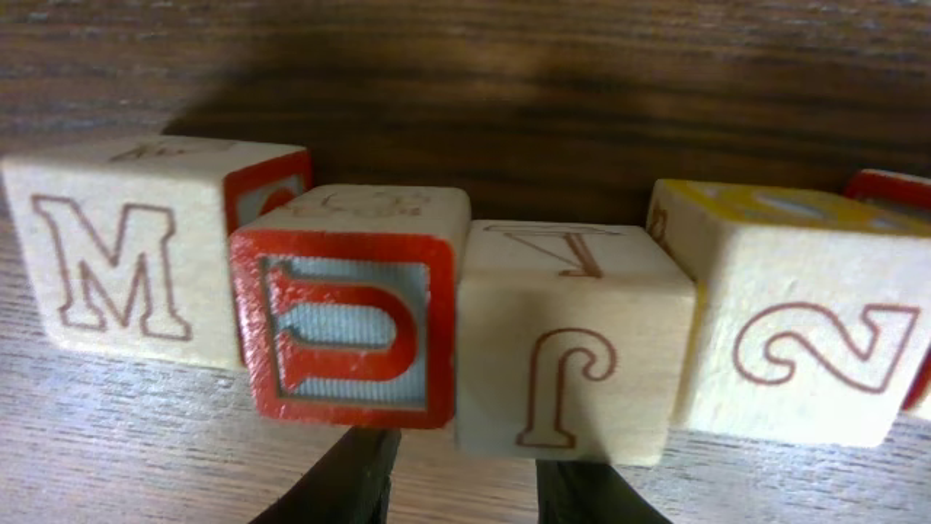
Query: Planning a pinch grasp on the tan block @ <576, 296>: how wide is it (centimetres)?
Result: 2.9
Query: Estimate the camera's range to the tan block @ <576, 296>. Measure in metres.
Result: 0.059
